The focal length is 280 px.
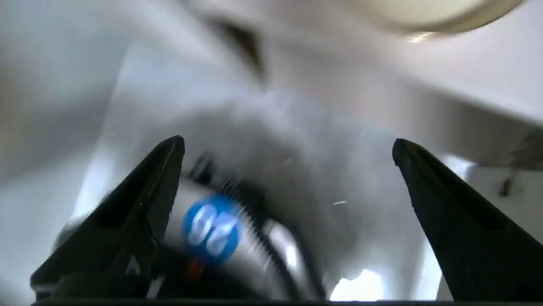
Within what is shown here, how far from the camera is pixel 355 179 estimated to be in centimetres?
60.3

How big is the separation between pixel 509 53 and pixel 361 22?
0.344ft

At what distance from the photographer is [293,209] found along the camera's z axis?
63.4 centimetres

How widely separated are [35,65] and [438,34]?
0.708 m

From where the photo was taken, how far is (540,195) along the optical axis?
1.003 feet

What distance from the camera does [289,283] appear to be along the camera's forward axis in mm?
408

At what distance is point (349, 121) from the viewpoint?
0.604 meters

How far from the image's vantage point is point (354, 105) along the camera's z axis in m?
0.489

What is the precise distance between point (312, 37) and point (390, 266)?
0.548 meters

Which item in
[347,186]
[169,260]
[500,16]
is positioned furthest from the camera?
[347,186]

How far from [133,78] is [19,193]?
373 mm

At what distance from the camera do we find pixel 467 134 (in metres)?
0.446

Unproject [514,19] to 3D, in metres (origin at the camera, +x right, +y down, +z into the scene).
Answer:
(0.171, -0.092, 0.192)

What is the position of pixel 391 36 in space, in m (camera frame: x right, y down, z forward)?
(0.093, -0.088, 0.212)

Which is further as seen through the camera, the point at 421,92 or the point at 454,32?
the point at 421,92

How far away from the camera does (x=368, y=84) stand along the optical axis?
0.481 m

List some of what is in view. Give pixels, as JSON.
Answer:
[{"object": "small plate", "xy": [432, 13]}]

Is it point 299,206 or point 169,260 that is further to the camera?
point 299,206
